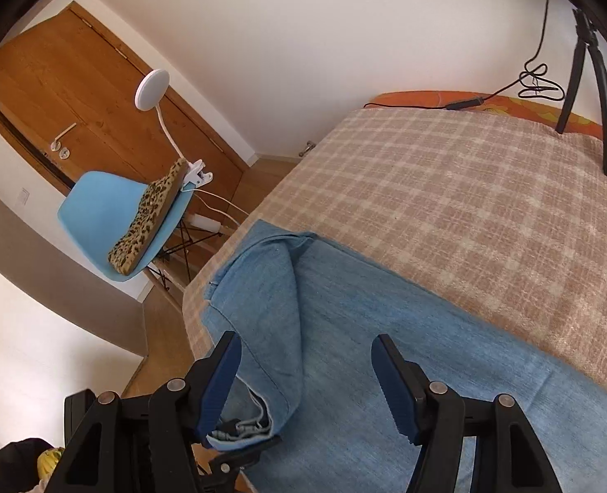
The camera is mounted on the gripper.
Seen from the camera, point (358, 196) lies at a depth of 32.1 centimeters.
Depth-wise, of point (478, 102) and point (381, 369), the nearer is point (381, 369).
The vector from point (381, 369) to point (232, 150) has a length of 172.5 centimeters.
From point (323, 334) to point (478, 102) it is 40.6 centimeters.
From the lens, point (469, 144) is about 25.7 centimeters away.
